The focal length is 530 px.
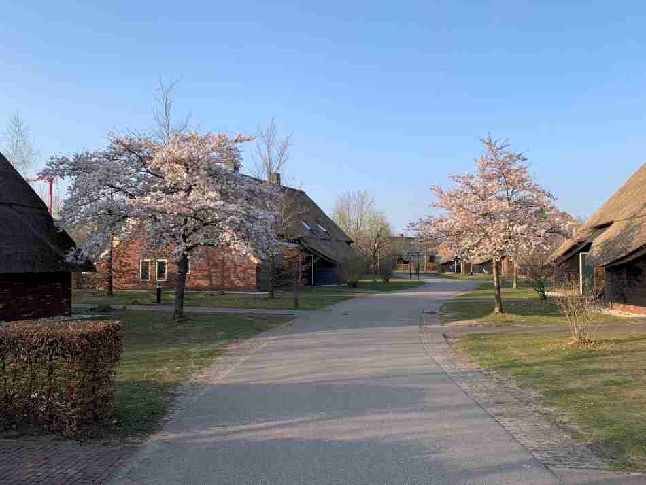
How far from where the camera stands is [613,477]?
4730 millimetres

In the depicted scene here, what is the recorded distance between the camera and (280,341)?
44.7 feet

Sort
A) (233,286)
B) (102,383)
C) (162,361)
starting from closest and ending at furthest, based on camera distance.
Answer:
1. (102,383)
2. (162,361)
3. (233,286)

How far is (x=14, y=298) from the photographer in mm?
15336

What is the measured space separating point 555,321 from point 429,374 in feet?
33.5

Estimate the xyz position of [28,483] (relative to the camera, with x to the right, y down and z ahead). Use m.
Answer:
(-2.50, 2.05, 4.54)

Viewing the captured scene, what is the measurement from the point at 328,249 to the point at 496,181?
23813 mm

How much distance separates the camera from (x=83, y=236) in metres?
30.4

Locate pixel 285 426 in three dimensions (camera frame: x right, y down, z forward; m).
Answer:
(-0.44, 2.16, 6.28)

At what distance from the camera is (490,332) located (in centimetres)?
1539

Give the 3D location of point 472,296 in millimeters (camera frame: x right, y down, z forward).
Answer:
(9398, 3367, 33531)

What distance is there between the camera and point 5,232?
15039 mm

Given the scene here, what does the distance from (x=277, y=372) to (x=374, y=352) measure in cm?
285

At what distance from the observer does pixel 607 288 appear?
2247 centimetres

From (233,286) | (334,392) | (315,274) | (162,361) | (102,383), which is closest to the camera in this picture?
(102,383)

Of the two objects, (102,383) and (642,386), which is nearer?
(102,383)

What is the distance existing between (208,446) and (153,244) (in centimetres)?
1180

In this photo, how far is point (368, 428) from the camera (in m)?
6.17

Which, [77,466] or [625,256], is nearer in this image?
[77,466]

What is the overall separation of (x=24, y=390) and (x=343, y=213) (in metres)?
67.0

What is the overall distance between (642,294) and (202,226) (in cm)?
1601

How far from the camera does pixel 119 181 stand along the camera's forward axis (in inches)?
640

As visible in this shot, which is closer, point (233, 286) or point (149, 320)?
point (149, 320)
